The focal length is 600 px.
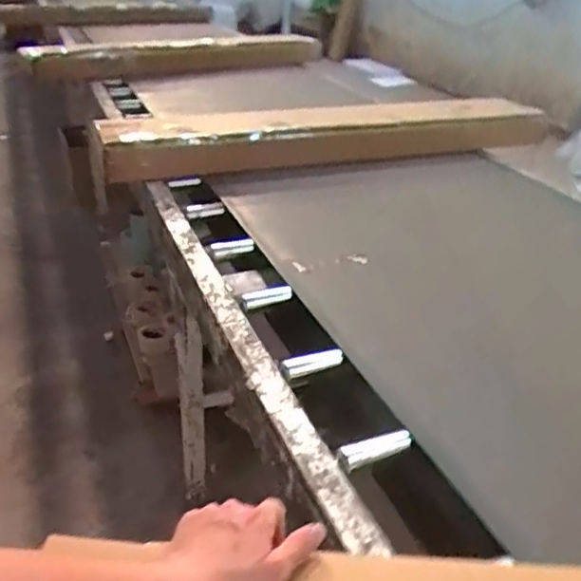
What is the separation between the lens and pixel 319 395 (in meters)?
0.922

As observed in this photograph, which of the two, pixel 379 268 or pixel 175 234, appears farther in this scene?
pixel 379 268

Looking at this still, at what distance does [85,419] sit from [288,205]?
41.28 inches

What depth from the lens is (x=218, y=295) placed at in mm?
1028

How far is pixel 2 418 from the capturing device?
175.7 cm

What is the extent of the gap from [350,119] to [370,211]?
0.258m

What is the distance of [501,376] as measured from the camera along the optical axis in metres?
1.564

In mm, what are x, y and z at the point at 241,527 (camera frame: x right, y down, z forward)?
(-40, 192, 490)

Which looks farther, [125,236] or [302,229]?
[125,236]

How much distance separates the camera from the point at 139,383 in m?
1.860

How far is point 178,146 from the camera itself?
140.4 centimetres

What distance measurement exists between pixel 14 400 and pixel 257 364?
1340 millimetres

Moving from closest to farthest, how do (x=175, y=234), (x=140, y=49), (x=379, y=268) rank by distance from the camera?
(x=175, y=234) → (x=379, y=268) → (x=140, y=49)

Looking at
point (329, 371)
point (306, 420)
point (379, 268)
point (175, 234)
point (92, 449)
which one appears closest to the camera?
point (306, 420)

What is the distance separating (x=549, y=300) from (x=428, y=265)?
31.4cm

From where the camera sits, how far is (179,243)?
3.893ft

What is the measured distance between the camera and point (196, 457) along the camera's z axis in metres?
1.484

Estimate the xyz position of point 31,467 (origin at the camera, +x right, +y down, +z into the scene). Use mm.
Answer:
(-719, 492, 1677)

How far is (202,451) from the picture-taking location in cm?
147.5

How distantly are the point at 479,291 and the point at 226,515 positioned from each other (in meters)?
1.253

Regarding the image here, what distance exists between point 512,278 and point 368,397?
0.814 m

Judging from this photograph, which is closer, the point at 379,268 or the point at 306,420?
the point at 306,420

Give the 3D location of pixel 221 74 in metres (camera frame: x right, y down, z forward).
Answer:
(-0.277, -0.869, 2.429)
